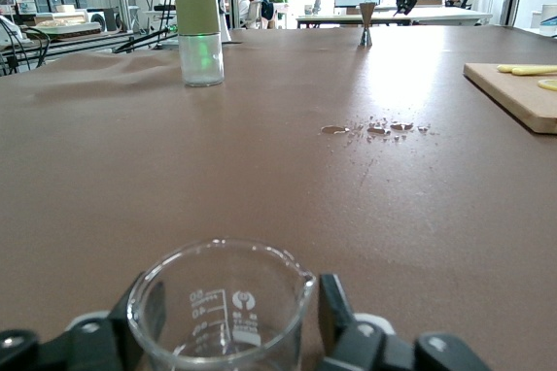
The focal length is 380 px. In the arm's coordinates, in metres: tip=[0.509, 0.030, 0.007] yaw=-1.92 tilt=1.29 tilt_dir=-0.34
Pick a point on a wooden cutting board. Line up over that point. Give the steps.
Wooden cutting board: at (547, 111)
Going straight down, the gripper lands at: (241, 289)
Gap right in the image ≈ 0.301 m
Gap up in the image ≈ 0.233 m
Image right, in the arm's axes = (cos(yaw), sin(yaw)) = (cos(-1.92), sin(-1.92)) = (-0.342, -0.940)
Image up, in the arm's axes = (-sin(yaw), cos(yaw)) = (0.940, -0.342)
Move = gap right × image right + gap up × image up = 0.301 × (-0.342, -0.940) + 0.233 × (0.940, -0.342) = (0.116, -0.363) m
Goal = tip + move = (0.509, 0.030) + (0.116, -0.363) = (0.625, -0.333) m
Distance to move = √(0.116² + (-0.363)²) = 0.381 m
Lined up before moving (within 0.02 m)? 0.381 ≥ 0.02, so no
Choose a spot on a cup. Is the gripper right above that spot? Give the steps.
Cup: at (217, 311)
Going straight down, the gripper lands at: (241, 289)
Gap right in the image ≈ -0.009 m
Gap up in the image ≈ -0.013 m
Image right, in the arm's axes = (cos(yaw), sin(yaw)) = (cos(-1.92), sin(-1.92)) = (-0.342, -0.940)
Image up, in the arm's axes = (-sin(yaw), cos(yaw)) = (0.940, -0.342)
Move = gap right × image right + gap up × image up = -0.009 × (-0.342, -0.940) + (-0.013) × (0.940, -0.342) = (-0.009, 0.013) m
Goal = tip + move = (0.509, 0.030) + (-0.009, 0.013) = (0.500, 0.043) m
Distance to move = √((-0.009)² + 0.013²) = 0.016 m
Lined up (within 0.02 m)? 0.016 < 0.02, so yes
